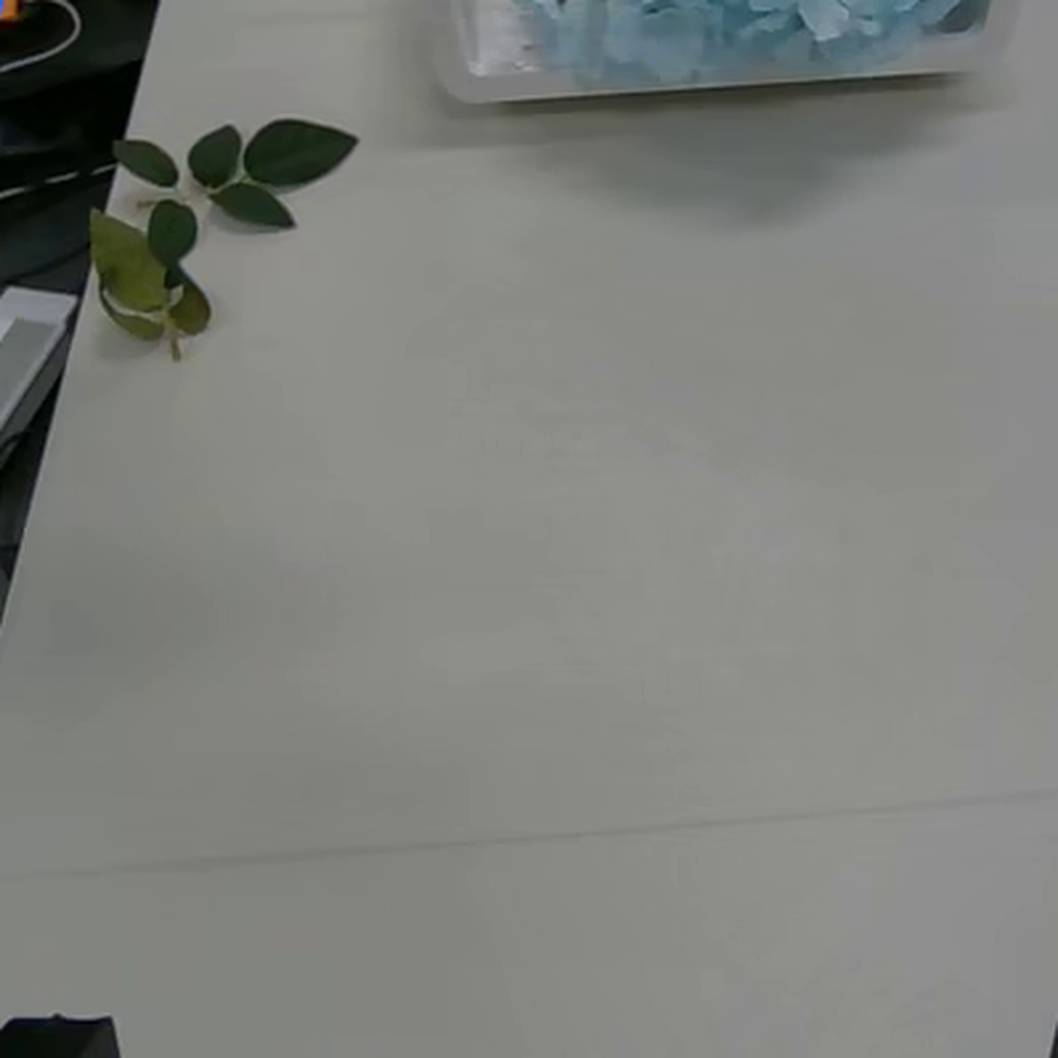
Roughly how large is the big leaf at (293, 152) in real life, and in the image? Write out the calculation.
Real span ≈ 6.7 cm
Endpoints: (245, 152), (348, 152)
Span in the image = 348 − 245 = 103 px
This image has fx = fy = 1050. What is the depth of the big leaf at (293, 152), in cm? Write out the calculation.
Distance = focal length × real span ÷ span in the image = 1050 × 6.7 ÷ 103 = 68.3 cm
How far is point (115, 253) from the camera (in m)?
0.610
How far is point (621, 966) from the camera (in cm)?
40.4
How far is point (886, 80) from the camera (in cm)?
69.6
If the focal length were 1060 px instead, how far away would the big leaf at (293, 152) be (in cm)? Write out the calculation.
Distance = focal length × real span ÷ span in the image = 1060 × 6.7 ÷ 103 = 69.0 cm
